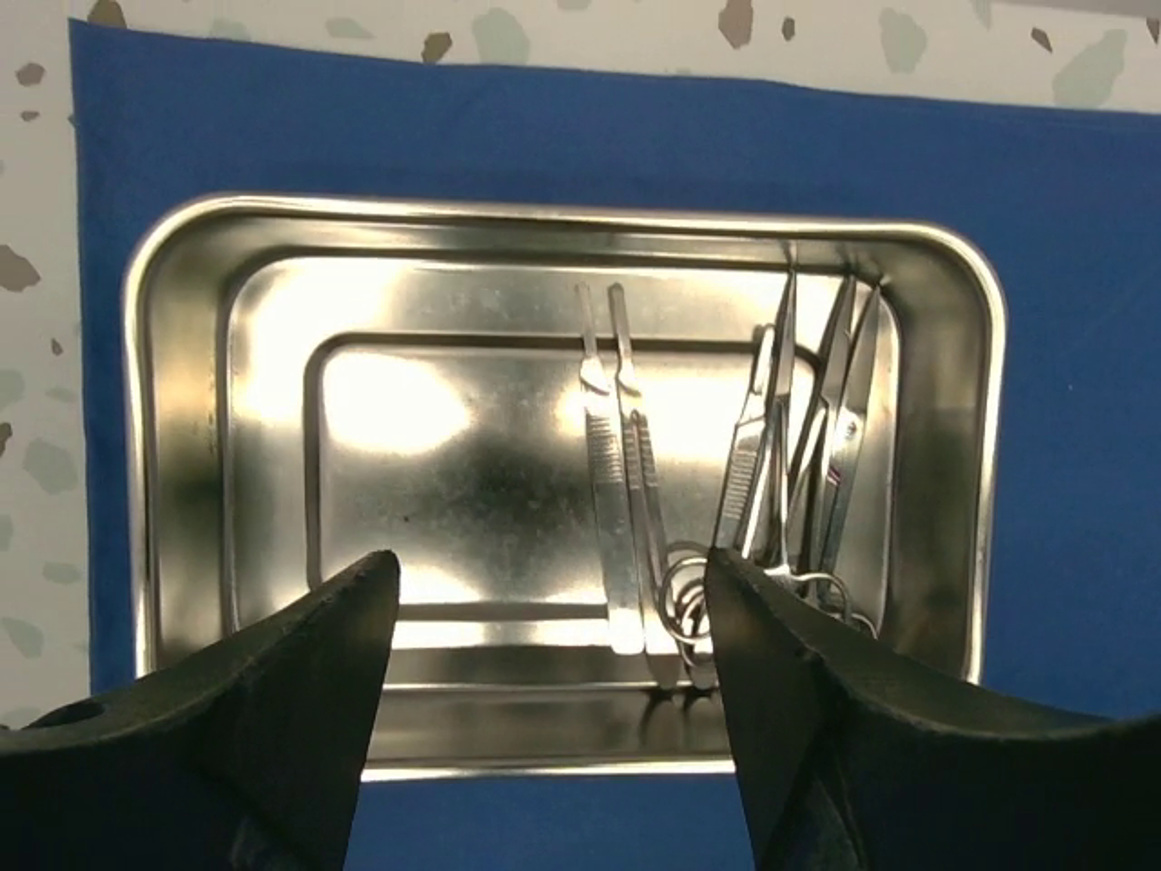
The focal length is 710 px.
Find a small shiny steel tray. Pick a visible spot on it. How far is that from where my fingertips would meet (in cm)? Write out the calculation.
Where the fingertips would meet: at (553, 558), depth ≈ 14.8 cm
Small shiny steel tray: at (352, 371), depth ≈ 23.1 cm
Ahead = object depth − fingertip depth = 23.1 − 14.8 = 8.3 cm
Right of the fingertips ≈ -7.0 cm
Down from the fingertips ≈ -4.7 cm
Total distance = √(ahead² + right² + down²) = √(8.3² + (-7.0)² + (-4.7)²) = 11.8 cm
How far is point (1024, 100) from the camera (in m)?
0.248
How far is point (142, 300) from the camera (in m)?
0.183
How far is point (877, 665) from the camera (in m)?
0.085
